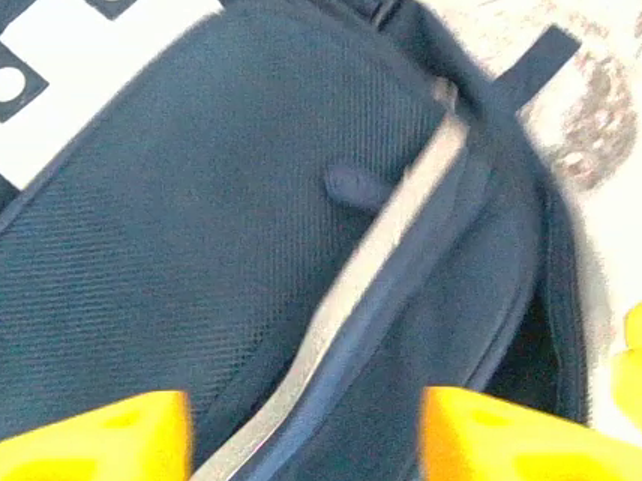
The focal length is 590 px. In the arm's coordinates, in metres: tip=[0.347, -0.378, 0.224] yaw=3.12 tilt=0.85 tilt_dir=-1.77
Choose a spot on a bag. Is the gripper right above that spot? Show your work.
Bag: pixel (177, 96)
Going straight down, the gripper lands at: (229, 434)
Offset right in the picture: about -0.028 m
Offset up in the picture: about 0.131 m
Picture right, in the arm's axes = (cos(yaw), sin(yaw)) = (cos(3.12), sin(3.12)) = (-1.000, 0.022)
Picture up, in the arm's axes = (-sin(yaw), cos(yaw)) = (-0.022, -1.000)
Move = offset right * picture right + offset up * picture up = -0.028 * (-1.000, 0.022) + 0.131 * (-0.022, -1.000) = (0.025, -0.132) m
Target = tip + move = (0.347, -0.378) + (0.025, -0.132) = (0.372, -0.510) m
Length of the move = sqrt(0.025^2 + (-0.132)^2) = 0.134 m
Lined up (within 0.02 m)? 0.134 >= 0.02, so no
